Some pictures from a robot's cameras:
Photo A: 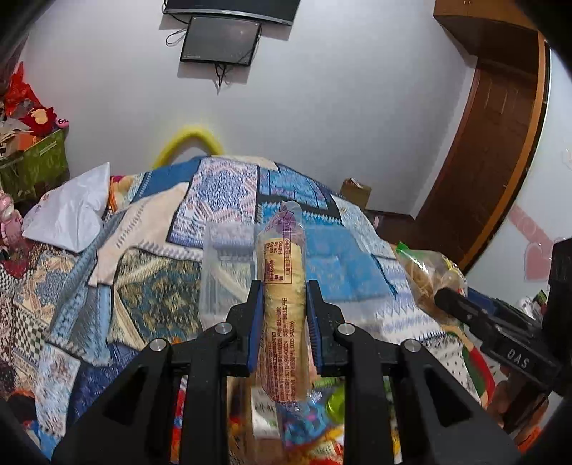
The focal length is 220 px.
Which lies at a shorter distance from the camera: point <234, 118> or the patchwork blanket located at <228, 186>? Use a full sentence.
For point <234, 118> versus the patchwork blanket located at <228, 186>, closer to the camera is the patchwork blanket located at <228, 186>.
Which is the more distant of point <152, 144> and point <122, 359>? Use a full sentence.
Out of point <152, 144> and point <122, 359>, the one further from the camera is point <152, 144>.
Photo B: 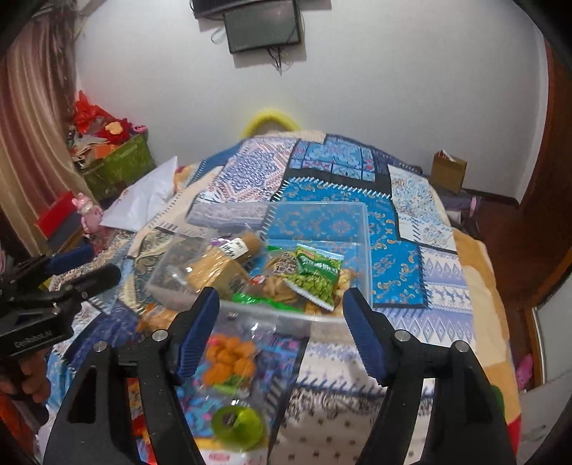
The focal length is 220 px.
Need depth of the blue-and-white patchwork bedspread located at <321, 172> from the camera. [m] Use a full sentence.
The blue-and-white patchwork bedspread located at <321, 172> has a depth from the camera of 0.446 meters.
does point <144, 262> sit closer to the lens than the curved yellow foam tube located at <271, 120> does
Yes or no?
yes
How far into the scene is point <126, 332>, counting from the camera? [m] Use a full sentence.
The range from the camera to point <126, 332> is 0.260 meters.
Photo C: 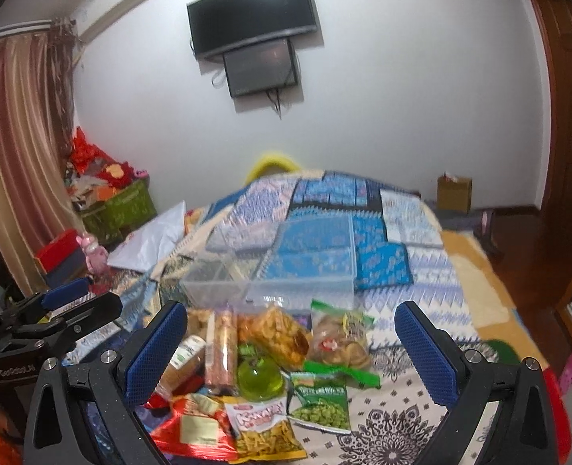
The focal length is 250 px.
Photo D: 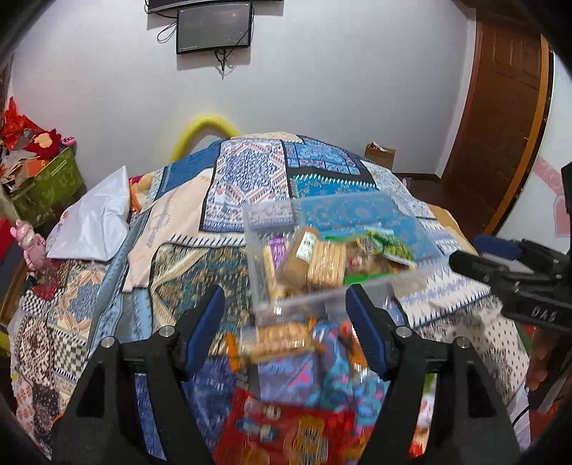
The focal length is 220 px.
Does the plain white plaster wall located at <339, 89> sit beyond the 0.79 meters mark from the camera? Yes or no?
yes
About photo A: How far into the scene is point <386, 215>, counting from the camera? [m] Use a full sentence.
Point <386, 215> has a depth from the camera of 2.045 meters.
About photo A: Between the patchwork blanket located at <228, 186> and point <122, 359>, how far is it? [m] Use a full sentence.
In the real scene, point <122, 359> and the patchwork blanket located at <228, 186> are separated by 0.424 meters, point to point.
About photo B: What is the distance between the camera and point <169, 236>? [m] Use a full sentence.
The camera depth at point <169, 236> is 0.411 meters.
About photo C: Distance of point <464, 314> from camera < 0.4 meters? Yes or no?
yes
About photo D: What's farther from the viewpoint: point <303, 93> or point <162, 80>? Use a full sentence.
Between point <303, 93> and point <162, 80>, the one lying at greater depth is point <303, 93>.
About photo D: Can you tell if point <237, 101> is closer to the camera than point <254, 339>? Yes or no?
no
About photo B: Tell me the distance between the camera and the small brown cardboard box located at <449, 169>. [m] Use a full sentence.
From the look of it, the small brown cardboard box located at <449, 169> is 0.887 meters from the camera.
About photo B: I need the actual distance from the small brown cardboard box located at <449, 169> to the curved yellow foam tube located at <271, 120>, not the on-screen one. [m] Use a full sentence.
distance from the small brown cardboard box located at <449, 169> to the curved yellow foam tube located at <271, 120> is roughly 1.066 meters
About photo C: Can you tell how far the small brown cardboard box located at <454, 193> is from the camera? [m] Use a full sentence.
The estimated depth of the small brown cardboard box located at <454, 193> from the camera is 1.098 meters.
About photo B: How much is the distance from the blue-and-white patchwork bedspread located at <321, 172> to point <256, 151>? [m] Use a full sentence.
distance from the blue-and-white patchwork bedspread located at <321, 172> to point <256, 151> is roughly 0.173 meters
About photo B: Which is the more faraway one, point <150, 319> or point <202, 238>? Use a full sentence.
As for point <150, 319> and point <202, 238>, the farther away is point <202, 238>.
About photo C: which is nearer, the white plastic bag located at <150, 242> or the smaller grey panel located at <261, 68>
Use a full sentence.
The white plastic bag located at <150, 242> and the smaller grey panel located at <261, 68> differ in depth, and the closer of them is the white plastic bag.
